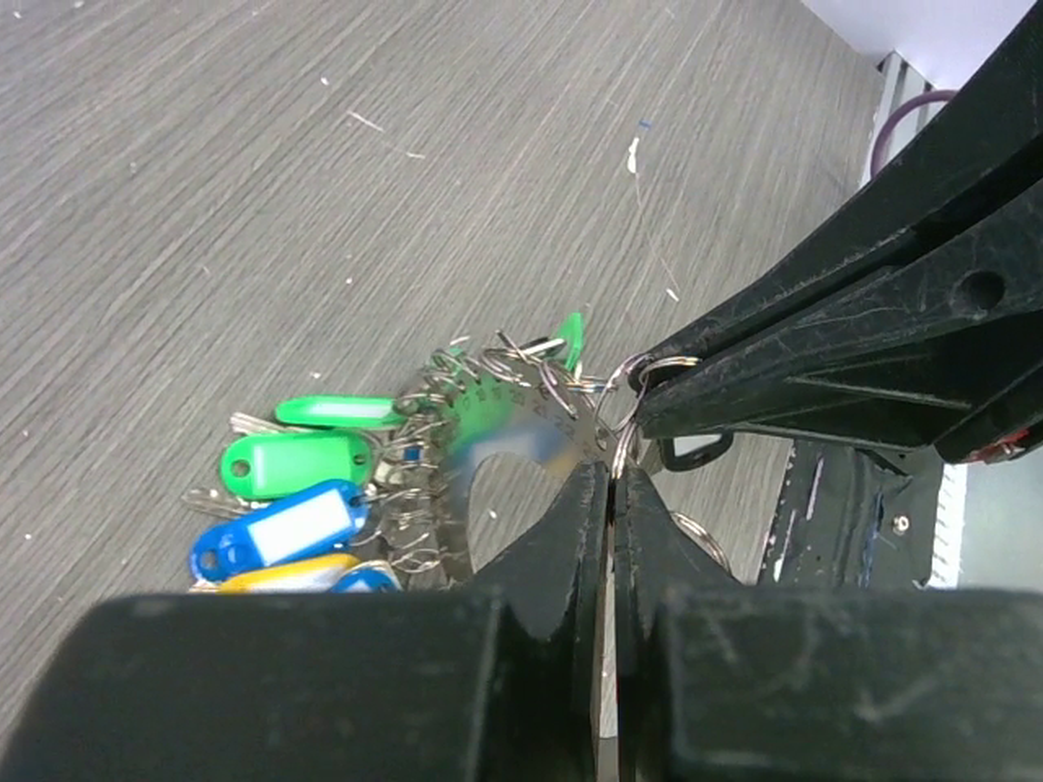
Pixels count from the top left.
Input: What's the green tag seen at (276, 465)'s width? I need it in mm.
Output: Roughly 19mm.
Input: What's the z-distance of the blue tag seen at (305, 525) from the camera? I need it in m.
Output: Estimated at 0.233m.
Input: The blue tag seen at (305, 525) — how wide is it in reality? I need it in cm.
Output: 1.9cm, roughly.
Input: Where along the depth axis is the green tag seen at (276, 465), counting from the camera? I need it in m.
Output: It's 0.239m away.
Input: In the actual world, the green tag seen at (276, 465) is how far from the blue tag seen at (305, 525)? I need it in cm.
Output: About 2.4cm, straight-line.
